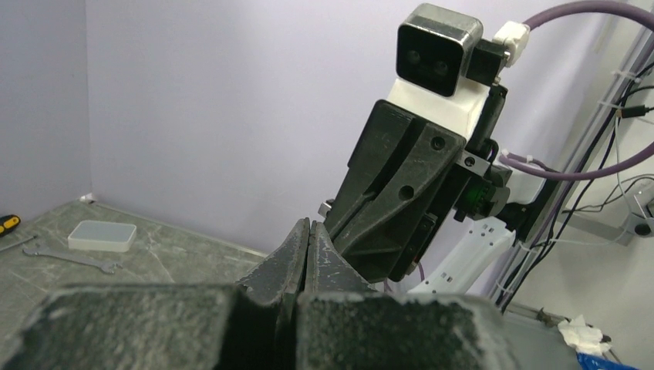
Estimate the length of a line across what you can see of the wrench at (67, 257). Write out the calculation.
Real size ≈ 16.4 cm
Endpoints: (24, 248), (114, 268)
Apparent size = √((114 - 24)² + (268 - 248)²) = 92 px
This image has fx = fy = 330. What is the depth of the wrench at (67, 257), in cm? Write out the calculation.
Depth = focal length × real size / apparent size = 330 × 16.4 / 92 = 58.8 cm
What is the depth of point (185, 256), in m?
0.69
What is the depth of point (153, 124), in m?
0.74
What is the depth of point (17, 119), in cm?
59.9
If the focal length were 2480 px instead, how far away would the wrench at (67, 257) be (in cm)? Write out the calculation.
Depth = focal length × real size / apparent size = 2480 × 16.4 / 92 = 442.1 cm
